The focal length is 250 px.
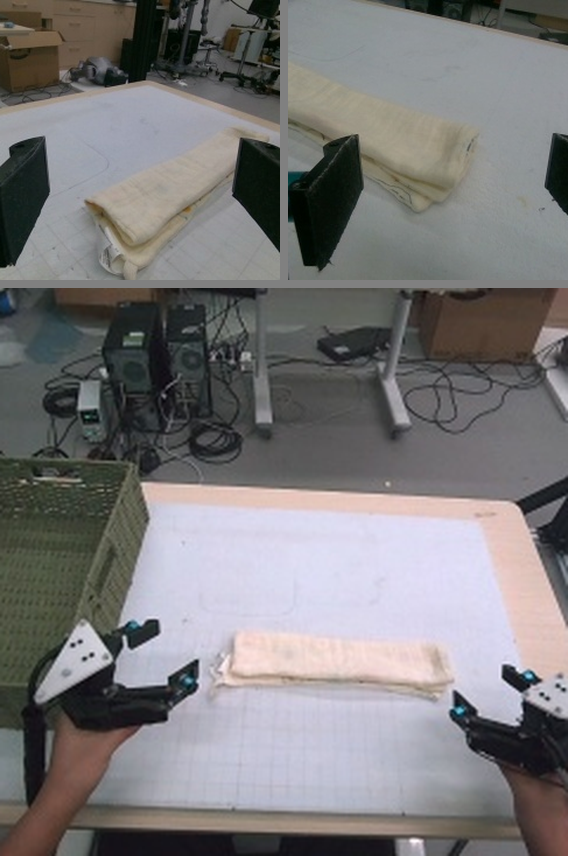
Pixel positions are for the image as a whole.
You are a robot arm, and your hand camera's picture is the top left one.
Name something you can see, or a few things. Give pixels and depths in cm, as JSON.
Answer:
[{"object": "small white tag", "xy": [110, 257], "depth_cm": 20.5}]

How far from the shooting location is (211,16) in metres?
3.909

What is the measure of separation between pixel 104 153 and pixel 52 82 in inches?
93.84

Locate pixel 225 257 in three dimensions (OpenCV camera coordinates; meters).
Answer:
(0.075, 0.104, 0.232)

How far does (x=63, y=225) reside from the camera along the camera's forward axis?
233mm

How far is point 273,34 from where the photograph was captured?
361.3cm

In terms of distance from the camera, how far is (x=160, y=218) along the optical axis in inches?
9.22

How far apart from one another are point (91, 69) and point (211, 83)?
1.637 metres

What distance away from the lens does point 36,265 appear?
19.4 cm

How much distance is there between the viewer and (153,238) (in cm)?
22.5

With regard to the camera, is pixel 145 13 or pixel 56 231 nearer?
pixel 56 231

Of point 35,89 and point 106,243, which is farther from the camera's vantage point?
point 35,89

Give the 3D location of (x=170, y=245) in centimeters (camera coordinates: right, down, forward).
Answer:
(2.7, 9.6, 23.3)

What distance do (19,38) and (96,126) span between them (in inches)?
80.41

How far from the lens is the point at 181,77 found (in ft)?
11.214

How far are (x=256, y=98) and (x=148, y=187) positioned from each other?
3077 mm

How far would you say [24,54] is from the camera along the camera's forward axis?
7.072 ft

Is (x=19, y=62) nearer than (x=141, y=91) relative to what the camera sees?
No
